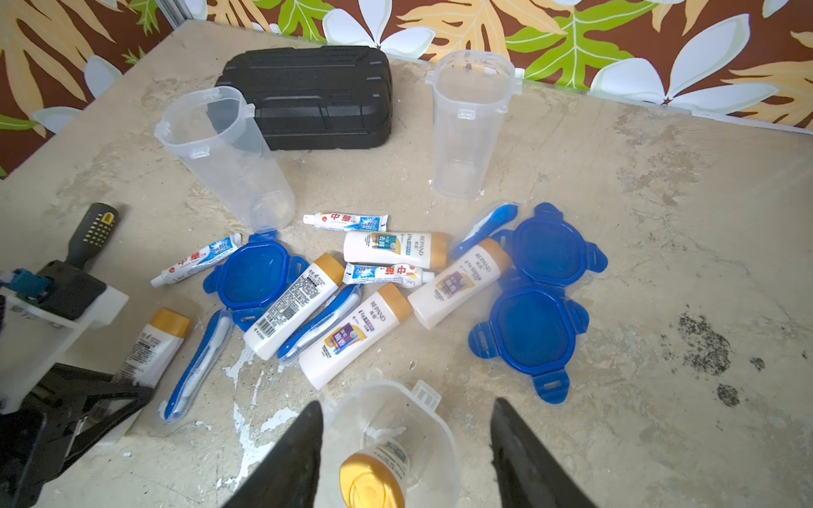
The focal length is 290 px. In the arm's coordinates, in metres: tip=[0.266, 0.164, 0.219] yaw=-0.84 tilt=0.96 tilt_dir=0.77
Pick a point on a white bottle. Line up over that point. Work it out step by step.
White bottle: at (484, 263)
Where the gripper would land: (419, 419)
Error right in the picture ≈ 0.074 m
Error up in the picture ≈ 0.141 m
Picture right, in the arm's axes = (cos(yaw), sin(yaw)) = (cos(-0.84), sin(-0.84)) = (0.667, -0.745)
Picture up, in the arm's axes = (-sin(yaw), cos(yaw)) = (0.745, 0.667)
Move = error right × picture right + error up × picture up = 0.074 × (0.667, -0.745) + 0.141 × (0.745, 0.667) = (0.154, 0.039) m
New position = tip + move = (0.266, 0.164) + (0.154, 0.039) = (0.420, 0.203) m
Distance to move = √(0.154² + 0.039²) = 0.159 m
Lined up to begin with (within 0.02 m)? 0.159 ≥ 0.02, so no
